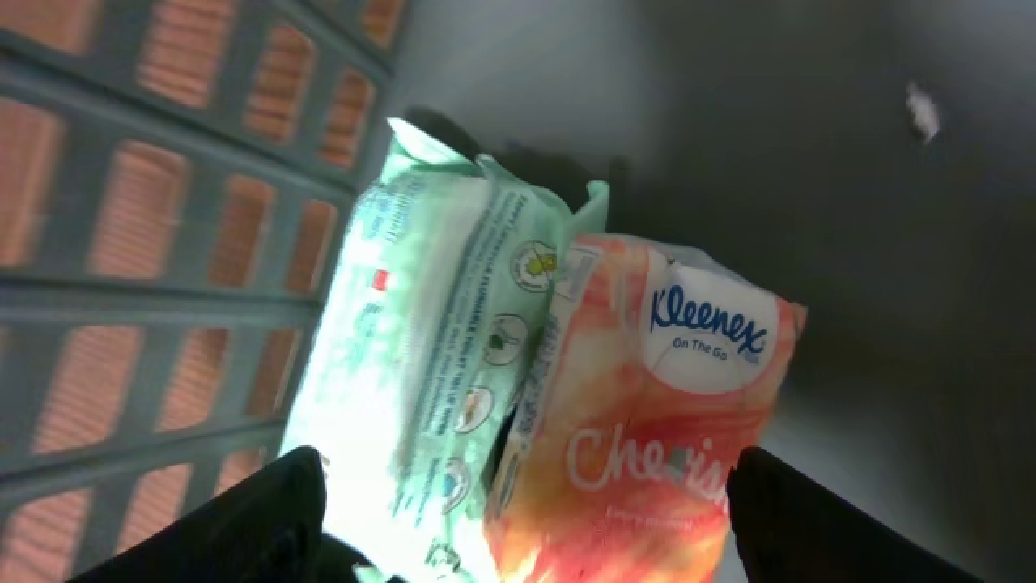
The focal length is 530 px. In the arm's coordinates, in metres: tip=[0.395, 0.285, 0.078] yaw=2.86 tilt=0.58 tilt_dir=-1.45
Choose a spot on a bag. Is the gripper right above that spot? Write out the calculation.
Bag: at (667, 347)
Spot straight below the gripper: (527, 466)
Error right in the image ≈ 0.026 m
Error up in the image ≈ 0.024 m
Image right, in the arm's axes = (cos(yaw), sin(yaw)) = (cos(2.86), sin(2.86)) = (-0.961, 0.278)
Image up, in the arm's axes = (-sin(yaw), cos(yaw)) = (-0.278, -0.961)
Move = error right * image right + error up * image up = 0.026 * (-0.961, 0.278) + 0.024 * (-0.278, -0.961) = (-0.032, -0.016) m
Target = tip + move = (0.395, 0.285) + (-0.032, -0.016) = (0.363, 0.269) m
Distance to move = sqrt((-0.032)^2 + (-0.016)^2) = 0.036 m
Lined up (within 0.02 m)? 0.036 >= 0.02, so no
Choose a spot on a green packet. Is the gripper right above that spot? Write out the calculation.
Green packet: at (458, 235)
Spot straight below the gripper: (527, 466)
Error right in the image ≈ -0.020 m
Error up in the image ≈ 0.049 m
Image right, in the arm's axes = (cos(yaw), sin(yaw)) = (cos(2.86), sin(2.86)) = (-0.961, 0.278)
Image up, in the arm's axes = (-sin(yaw), cos(yaw)) = (-0.278, -0.961)
Move = error right * image right + error up * image up = -0.020 * (-0.961, 0.278) + 0.049 * (-0.278, -0.961) = (0.006, -0.053) m
Target = tip + move = (0.395, 0.285) + (0.006, -0.053) = (0.401, 0.232) m
Distance to move = sqrt(0.006^2 + (-0.053)^2) = 0.053 m
Lined up (within 0.02 m)? 0.053 >= 0.02, so no
